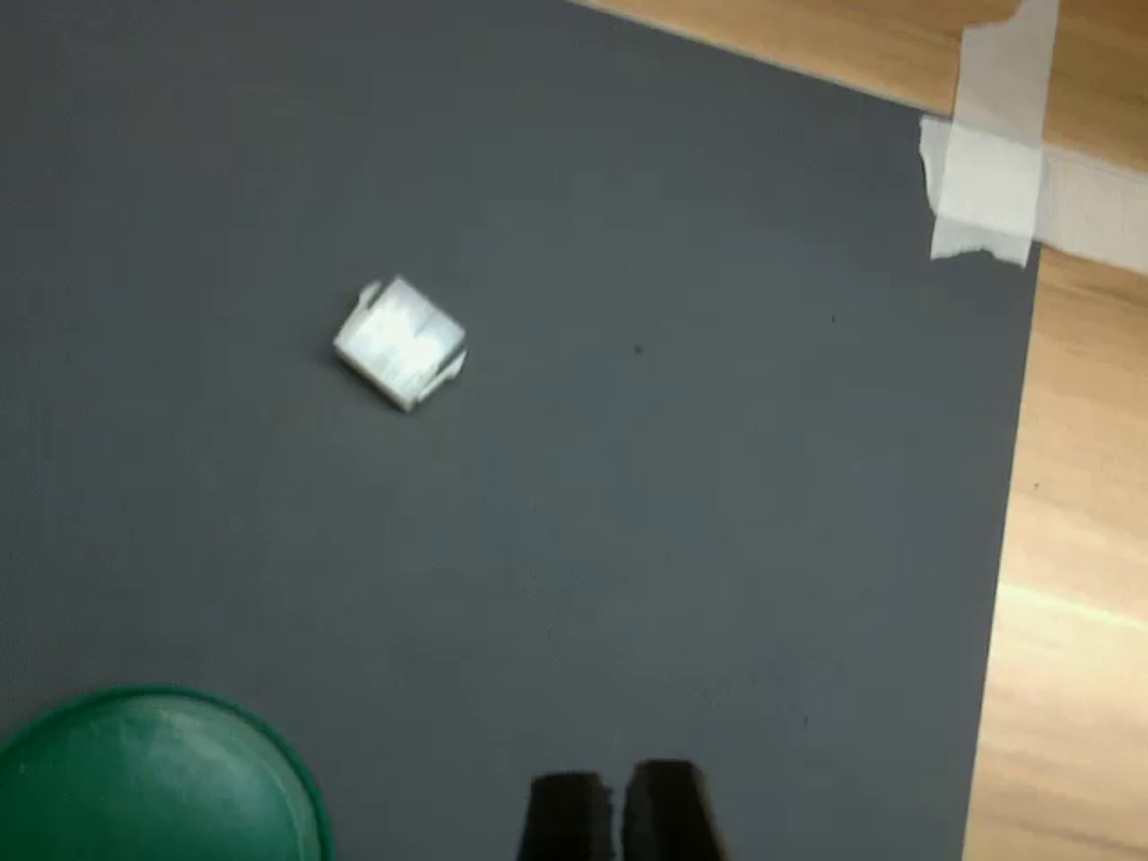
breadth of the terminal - 31 mm.
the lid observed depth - 253 mm.
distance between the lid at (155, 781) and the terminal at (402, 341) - 118 mm.
